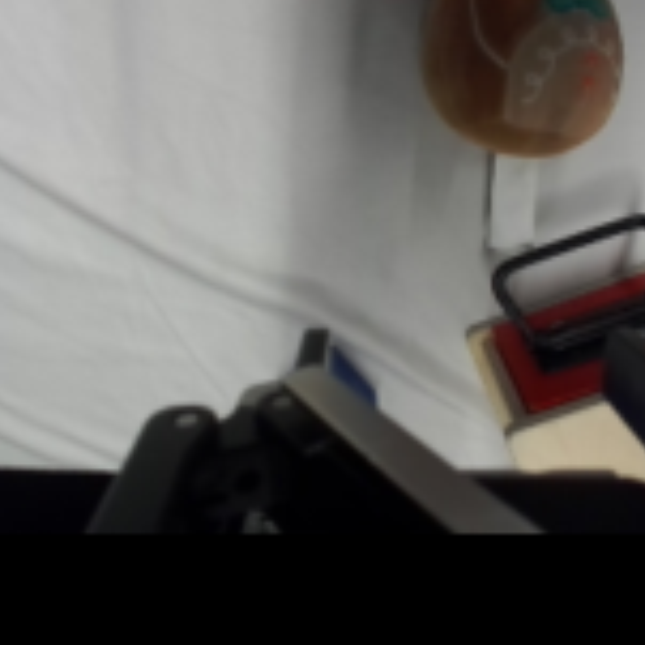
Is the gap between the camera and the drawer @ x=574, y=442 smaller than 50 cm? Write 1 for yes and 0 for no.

1

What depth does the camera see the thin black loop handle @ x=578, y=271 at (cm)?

Around 34.7 cm.

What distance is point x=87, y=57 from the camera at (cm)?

Its depth is about 29.5 cm.

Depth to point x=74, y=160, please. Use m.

I'd say 0.326 m.

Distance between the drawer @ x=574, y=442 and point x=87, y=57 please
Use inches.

Best guess: 13.8 in.

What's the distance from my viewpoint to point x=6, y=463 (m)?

Close to 0.457 m.

